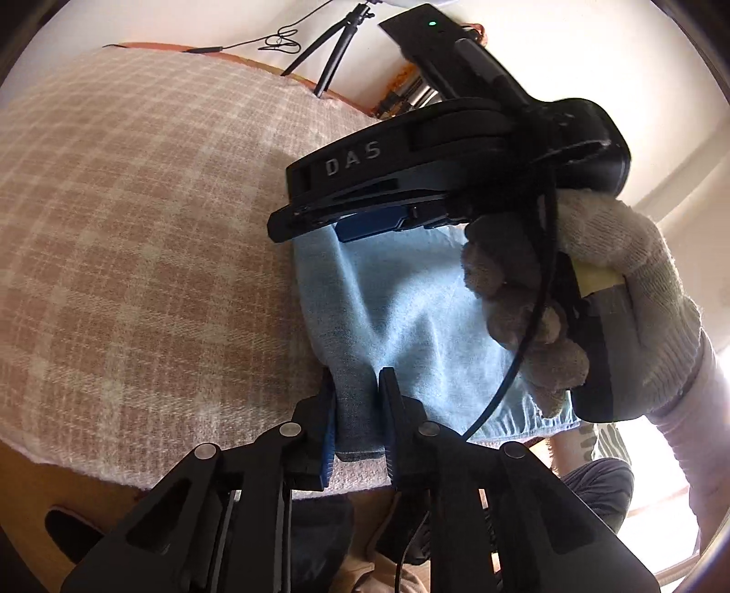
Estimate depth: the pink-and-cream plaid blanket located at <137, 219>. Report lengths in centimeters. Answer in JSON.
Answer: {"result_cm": 11.0}
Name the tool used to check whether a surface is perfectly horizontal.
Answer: A spirit level
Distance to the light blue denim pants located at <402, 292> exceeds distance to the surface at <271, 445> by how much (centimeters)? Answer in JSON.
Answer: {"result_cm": 10.8}
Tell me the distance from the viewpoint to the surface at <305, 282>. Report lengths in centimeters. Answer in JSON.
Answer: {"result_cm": 14.2}
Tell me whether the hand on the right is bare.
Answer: No, the hand is wearing a glove.
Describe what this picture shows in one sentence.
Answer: A gloved hand holds a black gripper device over a light blue piece of fabric on a plaid-covered surface, with another black gripper's jaws in the foreground.
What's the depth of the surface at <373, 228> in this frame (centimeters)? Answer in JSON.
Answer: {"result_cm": 16.0}
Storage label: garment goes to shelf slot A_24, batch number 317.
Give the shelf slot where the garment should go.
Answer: The garment should go to shelf slot A_24.
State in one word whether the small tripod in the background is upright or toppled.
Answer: Upright
